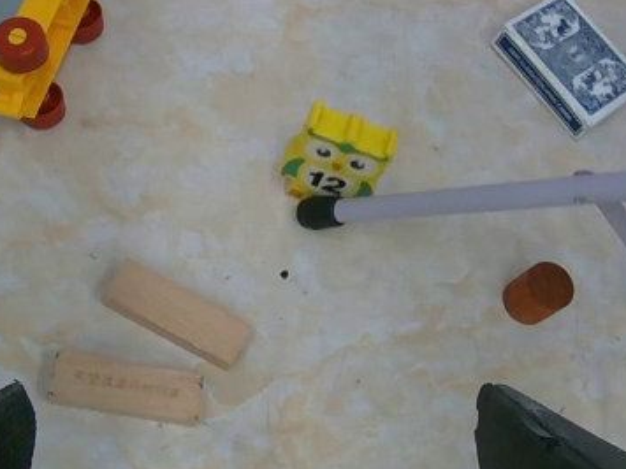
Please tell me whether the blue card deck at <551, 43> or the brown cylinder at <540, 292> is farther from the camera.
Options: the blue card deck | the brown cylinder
the blue card deck
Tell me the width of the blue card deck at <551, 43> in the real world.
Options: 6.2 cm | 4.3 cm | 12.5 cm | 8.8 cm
8.8 cm
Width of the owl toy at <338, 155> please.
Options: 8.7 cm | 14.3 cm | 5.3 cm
5.3 cm
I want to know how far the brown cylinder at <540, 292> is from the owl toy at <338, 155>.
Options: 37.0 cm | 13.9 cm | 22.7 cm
13.9 cm
